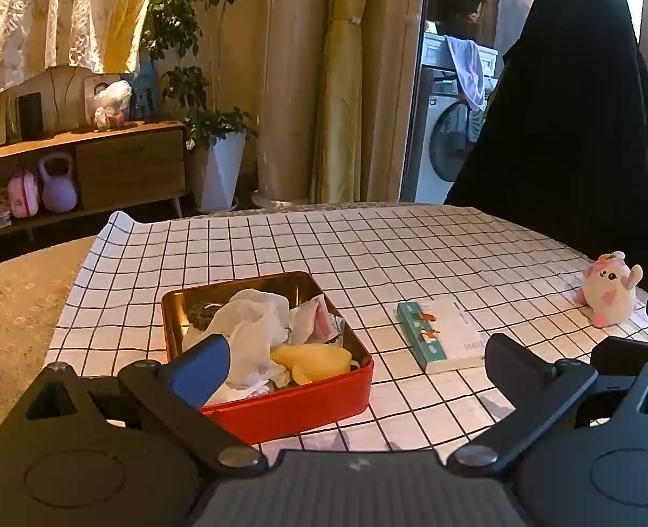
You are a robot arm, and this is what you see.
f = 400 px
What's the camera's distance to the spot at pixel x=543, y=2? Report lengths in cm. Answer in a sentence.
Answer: From the lens, the spot at pixel x=543, y=2 is about 77.9cm away.
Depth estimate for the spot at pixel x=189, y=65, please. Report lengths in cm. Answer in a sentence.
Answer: The spot at pixel x=189, y=65 appears at a camera distance of 168.9cm.
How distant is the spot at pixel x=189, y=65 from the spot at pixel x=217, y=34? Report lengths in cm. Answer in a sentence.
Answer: Going straight from the spot at pixel x=217, y=34 to the spot at pixel x=189, y=65 covers 20.3cm.
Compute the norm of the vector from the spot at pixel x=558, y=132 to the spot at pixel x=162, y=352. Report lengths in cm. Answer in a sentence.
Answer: The straight-line distance between the spot at pixel x=558, y=132 and the spot at pixel x=162, y=352 is 92.7cm.
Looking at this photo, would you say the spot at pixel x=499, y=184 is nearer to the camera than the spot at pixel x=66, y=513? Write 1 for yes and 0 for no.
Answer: 0
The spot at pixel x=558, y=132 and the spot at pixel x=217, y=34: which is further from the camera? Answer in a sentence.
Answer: Comparing the spot at pixel x=217, y=34 and the spot at pixel x=558, y=132, the more distant object is the spot at pixel x=217, y=34.
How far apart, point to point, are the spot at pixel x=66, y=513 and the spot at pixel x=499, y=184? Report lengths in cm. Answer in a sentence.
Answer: As the crow flies, the spot at pixel x=66, y=513 to the spot at pixel x=499, y=184 is 103.7cm.
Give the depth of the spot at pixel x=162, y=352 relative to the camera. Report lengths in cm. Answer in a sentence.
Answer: In this image, the depth of the spot at pixel x=162, y=352 is roughly 43.2cm.
